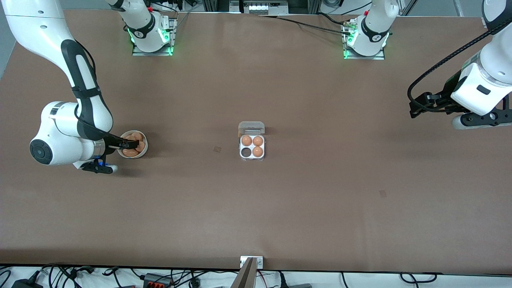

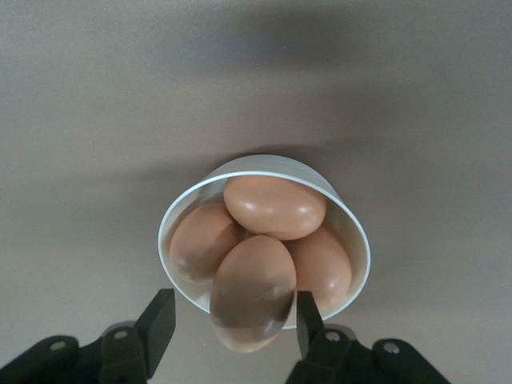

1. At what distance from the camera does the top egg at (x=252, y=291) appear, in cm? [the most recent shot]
It's roughly 14.8 cm from the lens.
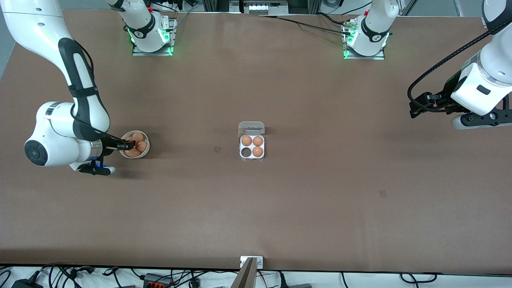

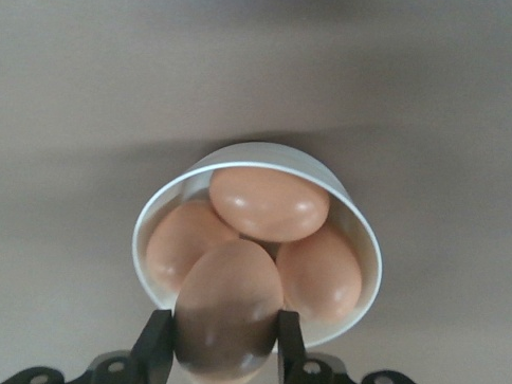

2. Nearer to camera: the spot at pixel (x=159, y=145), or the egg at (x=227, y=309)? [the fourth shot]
The egg at (x=227, y=309), I think.
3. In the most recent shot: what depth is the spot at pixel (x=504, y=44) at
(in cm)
17.4 cm, roughly.
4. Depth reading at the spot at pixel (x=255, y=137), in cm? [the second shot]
Approximately 18.5 cm.
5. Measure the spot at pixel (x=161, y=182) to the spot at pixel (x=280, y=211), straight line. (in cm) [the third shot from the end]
9.4 cm or so.
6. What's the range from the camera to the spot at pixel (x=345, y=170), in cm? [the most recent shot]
About 21.5 cm.
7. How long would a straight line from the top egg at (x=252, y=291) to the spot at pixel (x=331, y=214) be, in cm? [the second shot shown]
roughly 7.1 cm
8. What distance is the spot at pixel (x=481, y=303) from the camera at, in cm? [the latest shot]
Depth: 25.2 cm.
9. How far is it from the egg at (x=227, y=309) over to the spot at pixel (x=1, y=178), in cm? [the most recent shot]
They're about 18.5 cm apart.
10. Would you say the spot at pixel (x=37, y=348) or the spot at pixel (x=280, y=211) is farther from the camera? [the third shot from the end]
The farther one is the spot at pixel (x=280, y=211).
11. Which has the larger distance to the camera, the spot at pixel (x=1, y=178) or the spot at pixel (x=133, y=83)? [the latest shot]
The spot at pixel (x=1, y=178) is further away.
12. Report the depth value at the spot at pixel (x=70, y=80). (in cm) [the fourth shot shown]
Close to 20.7 cm.
